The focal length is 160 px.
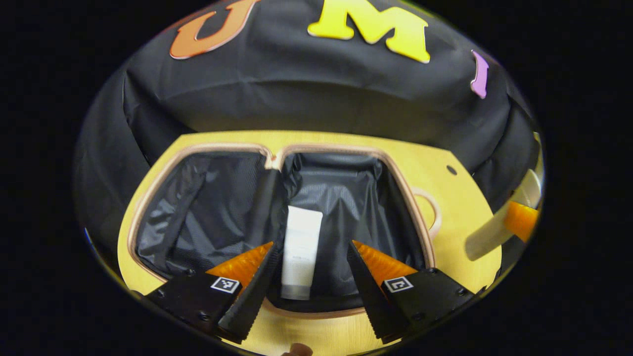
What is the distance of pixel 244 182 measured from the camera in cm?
22.4

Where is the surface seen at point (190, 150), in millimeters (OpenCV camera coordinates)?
(-270, -73, 253)

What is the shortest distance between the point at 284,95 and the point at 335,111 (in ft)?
0.467

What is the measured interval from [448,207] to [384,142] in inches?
11.42

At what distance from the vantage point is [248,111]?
0.358 metres

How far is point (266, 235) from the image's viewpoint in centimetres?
15.7

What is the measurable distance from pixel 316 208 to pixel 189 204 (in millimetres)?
211

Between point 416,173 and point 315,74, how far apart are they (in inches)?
15.34

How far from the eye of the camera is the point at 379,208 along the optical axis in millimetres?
260

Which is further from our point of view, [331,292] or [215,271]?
[331,292]

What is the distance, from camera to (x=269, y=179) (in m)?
0.208

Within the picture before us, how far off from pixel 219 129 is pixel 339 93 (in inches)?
14.25

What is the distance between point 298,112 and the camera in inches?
14.91

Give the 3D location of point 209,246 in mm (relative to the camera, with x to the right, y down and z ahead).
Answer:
(-138, 99, 153)

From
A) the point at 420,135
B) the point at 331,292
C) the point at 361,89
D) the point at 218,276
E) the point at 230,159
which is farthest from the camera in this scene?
the point at 420,135

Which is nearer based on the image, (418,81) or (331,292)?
(331,292)

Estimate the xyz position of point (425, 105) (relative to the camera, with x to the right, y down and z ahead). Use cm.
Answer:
(33.4, -25.9, 33.8)

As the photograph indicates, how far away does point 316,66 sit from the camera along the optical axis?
276mm

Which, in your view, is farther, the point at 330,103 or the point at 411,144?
the point at 411,144

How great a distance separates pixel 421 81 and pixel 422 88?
0.024 m

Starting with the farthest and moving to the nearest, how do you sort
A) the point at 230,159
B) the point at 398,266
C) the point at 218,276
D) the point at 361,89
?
the point at 361,89, the point at 230,159, the point at 398,266, the point at 218,276

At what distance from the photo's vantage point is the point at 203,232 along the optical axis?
162mm

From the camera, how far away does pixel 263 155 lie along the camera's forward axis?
0.262 m
